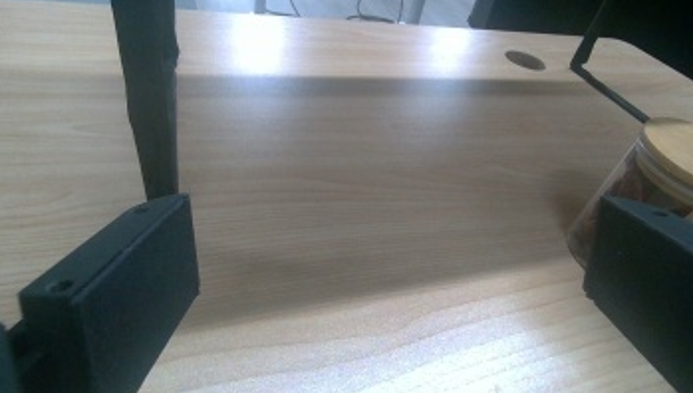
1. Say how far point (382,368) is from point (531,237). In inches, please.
Roughly 5.6 in
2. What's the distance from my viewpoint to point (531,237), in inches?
Roughly 10.9 in
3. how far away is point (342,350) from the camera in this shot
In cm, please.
Roughly 19.5 cm
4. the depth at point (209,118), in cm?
Roughly 30.5 cm
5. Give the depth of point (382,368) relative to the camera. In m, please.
Roughly 0.192 m
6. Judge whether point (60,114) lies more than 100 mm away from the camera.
Yep
